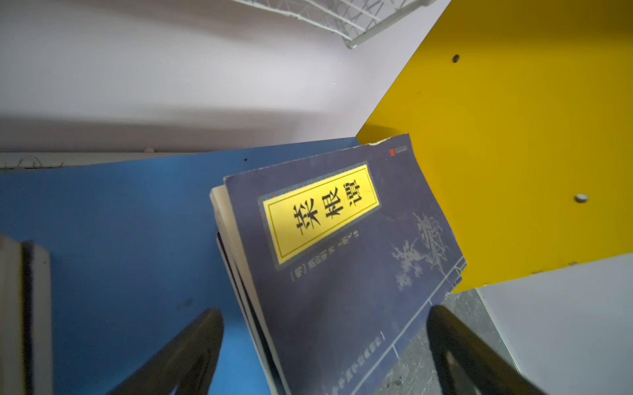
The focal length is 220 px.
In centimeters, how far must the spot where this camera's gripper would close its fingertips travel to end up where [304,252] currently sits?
3.2

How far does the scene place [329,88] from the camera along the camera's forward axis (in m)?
0.361

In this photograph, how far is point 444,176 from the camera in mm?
198

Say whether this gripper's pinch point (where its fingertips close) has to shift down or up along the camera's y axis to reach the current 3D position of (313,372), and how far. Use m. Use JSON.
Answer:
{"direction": "down", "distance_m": 0.028}

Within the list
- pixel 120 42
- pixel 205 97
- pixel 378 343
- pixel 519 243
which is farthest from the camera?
pixel 205 97

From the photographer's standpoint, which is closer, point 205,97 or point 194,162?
point 194,162

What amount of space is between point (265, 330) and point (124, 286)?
0.098 metres

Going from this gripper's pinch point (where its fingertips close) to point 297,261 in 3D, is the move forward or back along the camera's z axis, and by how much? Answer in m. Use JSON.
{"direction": "forward", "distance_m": 0.019}

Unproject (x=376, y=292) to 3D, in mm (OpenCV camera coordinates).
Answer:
(36, 57, 138)

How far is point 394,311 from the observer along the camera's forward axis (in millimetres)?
142

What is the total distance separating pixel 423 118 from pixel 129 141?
37.6 centimetres

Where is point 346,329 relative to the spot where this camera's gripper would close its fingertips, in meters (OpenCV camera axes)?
(0.014, 0.018, 0.024)

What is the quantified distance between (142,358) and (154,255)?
0.053 m

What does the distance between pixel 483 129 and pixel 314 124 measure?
0.936 ft

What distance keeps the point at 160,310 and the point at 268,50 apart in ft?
0.920

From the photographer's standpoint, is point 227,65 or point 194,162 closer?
point 194,162

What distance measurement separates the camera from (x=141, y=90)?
26.4cm

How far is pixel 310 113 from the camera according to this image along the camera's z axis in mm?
387

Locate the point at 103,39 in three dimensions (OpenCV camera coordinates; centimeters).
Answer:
(-21.0, -14.2, 21.6)

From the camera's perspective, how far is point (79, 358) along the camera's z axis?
0.370 ft

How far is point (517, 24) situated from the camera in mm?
147

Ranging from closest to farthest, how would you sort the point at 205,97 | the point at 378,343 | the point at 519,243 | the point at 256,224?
the point at 256,224 < the point at 378,343 < the point at 519,243 < the point at 205,97

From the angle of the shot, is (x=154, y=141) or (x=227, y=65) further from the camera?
(x=154, y=141)

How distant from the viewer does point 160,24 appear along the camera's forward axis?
8.73 inches

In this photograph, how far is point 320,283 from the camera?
0.389 ft

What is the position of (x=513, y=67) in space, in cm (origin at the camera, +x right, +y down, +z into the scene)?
(13.3, -8.2, 15.2)

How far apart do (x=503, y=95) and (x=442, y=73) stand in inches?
1.99
